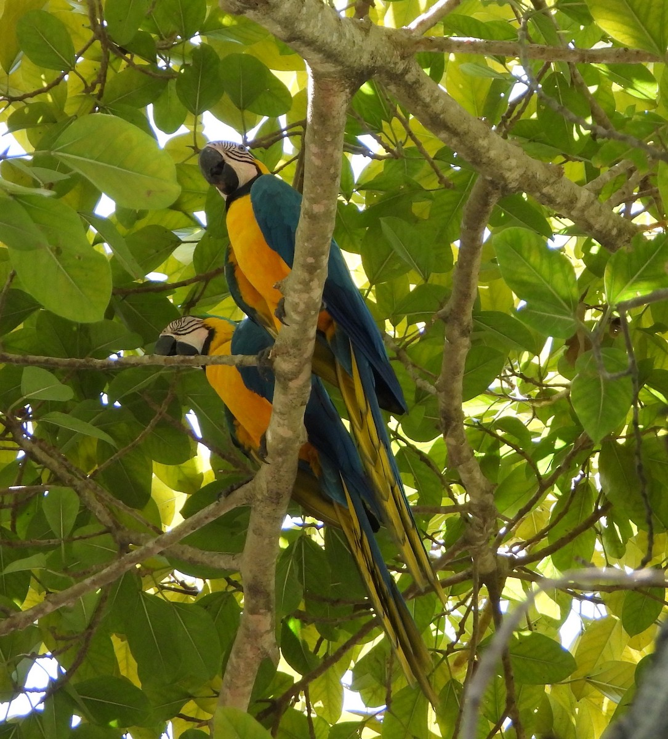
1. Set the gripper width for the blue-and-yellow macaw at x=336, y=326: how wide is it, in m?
0.16 m
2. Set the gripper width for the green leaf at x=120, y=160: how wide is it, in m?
0.09 m
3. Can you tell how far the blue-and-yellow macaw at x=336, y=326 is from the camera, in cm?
196 cm
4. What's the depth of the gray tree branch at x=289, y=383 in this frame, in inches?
66 in
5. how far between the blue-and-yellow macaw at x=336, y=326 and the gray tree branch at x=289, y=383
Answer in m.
0.29 m
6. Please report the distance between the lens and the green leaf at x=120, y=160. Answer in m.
1.50 m
